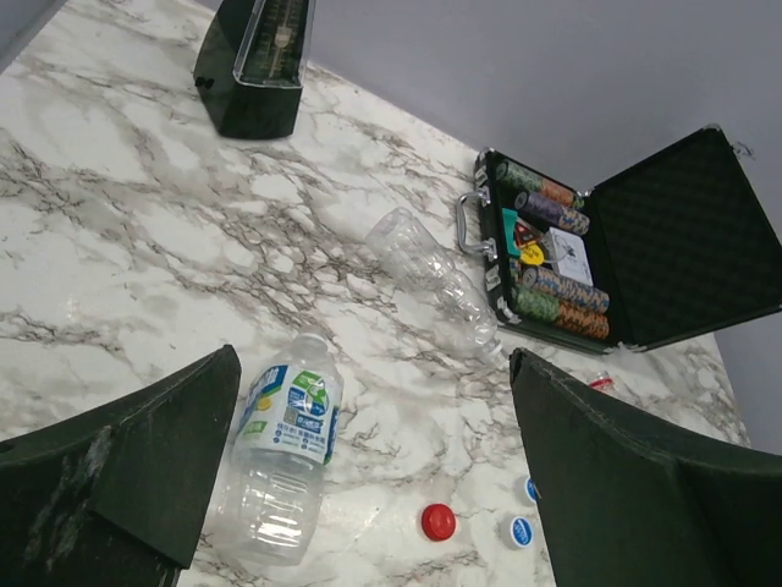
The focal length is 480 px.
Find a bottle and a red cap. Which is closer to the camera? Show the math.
Bottle: pixel (284, 446), depth ≈ 35.2 cm
Red cap: pixel (438, 520), depth ≈ 43.8 cm
Compare the depths: 35.2 < 43.8
Closer: bottle
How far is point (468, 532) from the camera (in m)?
0.46
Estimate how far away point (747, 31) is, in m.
0.60
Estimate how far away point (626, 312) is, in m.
0.69
